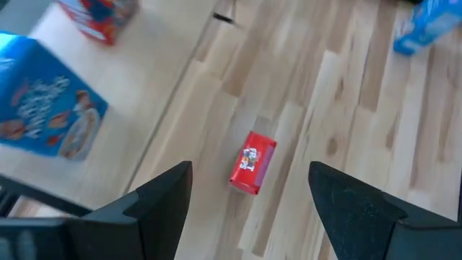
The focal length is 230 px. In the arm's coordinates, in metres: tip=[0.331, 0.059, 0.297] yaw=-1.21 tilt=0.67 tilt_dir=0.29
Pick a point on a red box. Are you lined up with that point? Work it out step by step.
Red box: pixel (249, 172)
Going straight down, the gripper lands at: (229, 198)
Error right in the picture ≈ 0.020 m
Error up in the picture ≈ 0.027 m
Picture right, in the arm's axes = (cos(yaw), sin(yaw)) = (cos(-1.21), sin(-1.21)) = (0.353, -0.936)
Picture up, in the arm's axes = (-sin(yaw), cos(yaw)) = (0.936, 0.353)
Move = error right * picture right + error up * picture up = 0.020 * (0.353, -0.936) + 0.027 * (0.936, 0.353) = (0.032, -0.009) m
Target = tip + move = (0.331, 0.059) + (0.032, -0.009) = (0.363, 0.050) m
Distance to move = sqrt(0.032^2 + (-0.009)^2) = 0.033 m
Lined up (within 0.02 m)? 0.033 >= 0.02, so no
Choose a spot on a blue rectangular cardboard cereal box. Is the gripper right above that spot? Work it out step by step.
Blue rectangular cardboard cereal box: pixel (52, 107)
Going straight down, the gripper lands at: (229, 198)
Error right in the picture ≈ -0.158 m
Error up in the picture ≈ 0.063 m
Picture right, in the arm's axes = (cos(yaw), sin(yaw)) = (cos(-1.21), sin(-1.21)) = (0.353, -0.936)
Picture up, in the arm's axes = (-sin(yaw), cos(yaw)) = (0.936, 0.353)
Move = error right * picture right + error up * picture up = -0.158 * (0.353, -0.936) + 0.063 * (0.936, 0.353) = (0.003, 0.170) m
Target = tip + move = (0.331, 0.059) + (0.003, 0.170) = (0.334, 0.229) m
Distance to move = sqrt(0.003^2 + 0.170^2) = 0.170 m
Lined up (within 0.02 m)? 0.170 >= 0.02, so no
